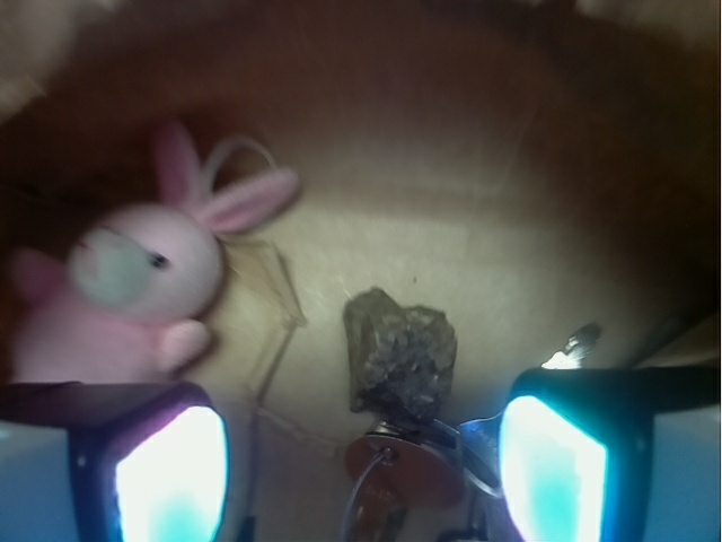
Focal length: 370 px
Is the gap between the camera and the pink plush bunny at (x=125, y=288) smaller than 4 cm? True or false? false
How far from the camera would you say the point at (x=631, y=116) is? Tell me briefly. The camera is 7.4 cm from the point at (x=631, y=116).
What's the z-distance of the point at (x=258, y=472) from the camera? Tell me briefly. It's 11.3 cm away.
In the actual world, the pink plush bunny at (x=125, y=288) is how far from the point at (x=187, y=210)? Tell me briefly. It's about 3.0 cm.
